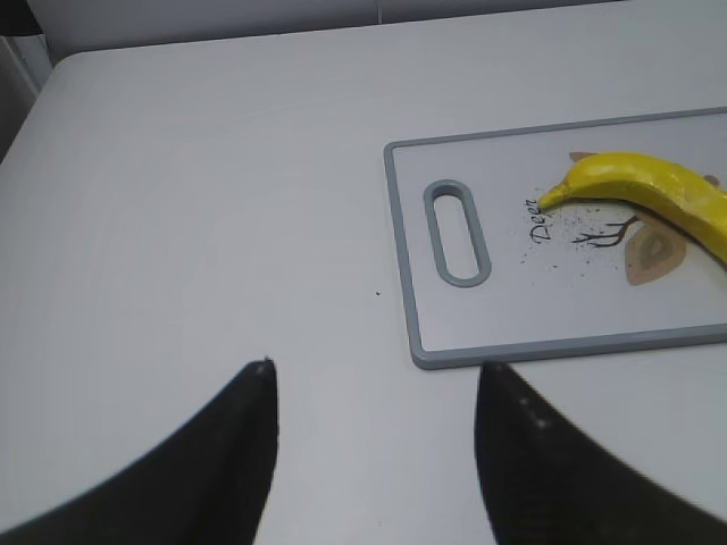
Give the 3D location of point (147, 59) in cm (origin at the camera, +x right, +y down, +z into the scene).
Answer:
(-24.6, -22.0, 62.8)

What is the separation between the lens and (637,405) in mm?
346

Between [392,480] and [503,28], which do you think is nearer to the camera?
[392,480]

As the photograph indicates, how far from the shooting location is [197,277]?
0.430m

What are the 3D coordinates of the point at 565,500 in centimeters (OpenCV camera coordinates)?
(2.5, 3.1, 7.2)

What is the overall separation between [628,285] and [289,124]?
33.2 cm

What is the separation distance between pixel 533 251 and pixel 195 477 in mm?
372

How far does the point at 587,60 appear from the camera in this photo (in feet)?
1.861

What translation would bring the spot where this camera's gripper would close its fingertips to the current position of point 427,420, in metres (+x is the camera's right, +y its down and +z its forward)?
(0.036, 0.070, 0.228)

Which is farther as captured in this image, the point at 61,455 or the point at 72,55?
the point at 72,55

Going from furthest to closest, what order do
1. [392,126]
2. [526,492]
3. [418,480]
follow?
[392,126]
[418,480]
[526,492]

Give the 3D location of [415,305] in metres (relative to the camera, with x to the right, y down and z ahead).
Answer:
(0.034, 0.036, 0.395)

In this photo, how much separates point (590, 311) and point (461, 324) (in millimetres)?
87

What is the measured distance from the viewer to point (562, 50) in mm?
582

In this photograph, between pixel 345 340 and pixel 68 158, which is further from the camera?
pixel 68 158

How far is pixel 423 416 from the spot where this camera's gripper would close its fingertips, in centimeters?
24.2

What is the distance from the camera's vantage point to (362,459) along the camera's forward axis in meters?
0.336

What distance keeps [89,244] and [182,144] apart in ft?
0.430

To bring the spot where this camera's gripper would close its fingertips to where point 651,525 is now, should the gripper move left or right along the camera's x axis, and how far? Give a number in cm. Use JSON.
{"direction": "right", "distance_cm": 3.0}

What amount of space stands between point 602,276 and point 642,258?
0.035 meters

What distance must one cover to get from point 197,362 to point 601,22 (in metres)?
0.542

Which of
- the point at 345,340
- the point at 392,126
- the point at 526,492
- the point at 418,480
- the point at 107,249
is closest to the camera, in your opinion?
the point at 526,492

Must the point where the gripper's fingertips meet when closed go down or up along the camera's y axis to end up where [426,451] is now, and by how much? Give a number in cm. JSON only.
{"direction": "down", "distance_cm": 8.5}

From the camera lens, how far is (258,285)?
0.422 meters

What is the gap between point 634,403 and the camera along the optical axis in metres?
0.347

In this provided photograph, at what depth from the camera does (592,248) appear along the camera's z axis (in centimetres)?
41.4

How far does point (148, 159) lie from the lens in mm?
521
